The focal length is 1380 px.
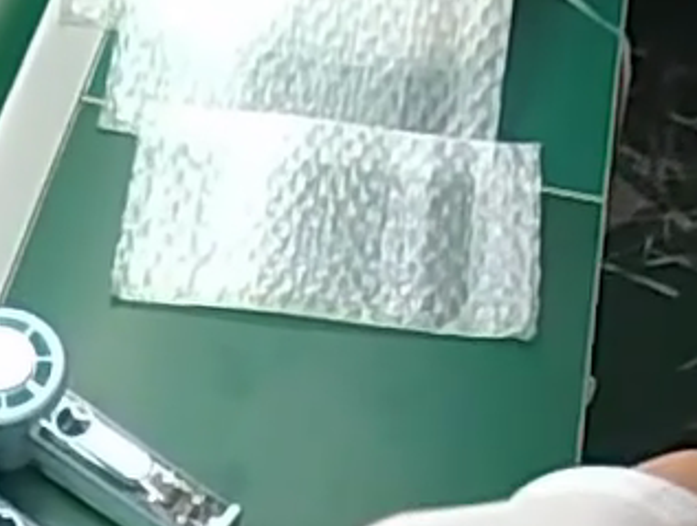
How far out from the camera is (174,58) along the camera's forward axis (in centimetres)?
78.1

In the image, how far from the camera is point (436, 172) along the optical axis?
0.758 m

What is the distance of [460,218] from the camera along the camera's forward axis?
29.30 inches

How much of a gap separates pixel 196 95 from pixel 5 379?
231 mm

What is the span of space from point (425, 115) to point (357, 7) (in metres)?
0.073

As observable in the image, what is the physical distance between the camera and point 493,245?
737 mm

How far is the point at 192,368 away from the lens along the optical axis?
2.241ft

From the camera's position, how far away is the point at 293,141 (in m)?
0.756

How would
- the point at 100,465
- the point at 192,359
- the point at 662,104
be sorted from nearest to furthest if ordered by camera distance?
1. the point at 100,465
2. the point at 192,359
3. the point at 662,104

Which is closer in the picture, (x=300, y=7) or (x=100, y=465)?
(x=100, y=465)

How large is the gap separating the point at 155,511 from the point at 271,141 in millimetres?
233

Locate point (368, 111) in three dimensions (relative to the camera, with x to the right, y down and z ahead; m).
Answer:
(0.011, -0.084, 0.780)

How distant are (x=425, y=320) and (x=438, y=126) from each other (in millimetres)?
127

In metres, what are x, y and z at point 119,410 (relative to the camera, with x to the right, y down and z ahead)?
(-0.110, 0.070, 0.657)

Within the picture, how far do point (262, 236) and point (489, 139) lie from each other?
145 mm

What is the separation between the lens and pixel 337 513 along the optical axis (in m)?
0.657

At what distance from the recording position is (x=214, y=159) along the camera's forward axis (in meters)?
0.750

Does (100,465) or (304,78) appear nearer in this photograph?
(100,465)

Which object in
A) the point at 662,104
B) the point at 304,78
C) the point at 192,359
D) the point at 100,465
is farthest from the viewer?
the point at 662,104

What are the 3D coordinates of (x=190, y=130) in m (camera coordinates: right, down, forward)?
(-0.087, -0.072, 0.763)

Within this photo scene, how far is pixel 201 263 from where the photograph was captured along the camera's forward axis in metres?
0.714

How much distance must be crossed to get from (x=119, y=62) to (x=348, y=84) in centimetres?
13.0

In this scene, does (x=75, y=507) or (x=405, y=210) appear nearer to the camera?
(x=75, y=507)
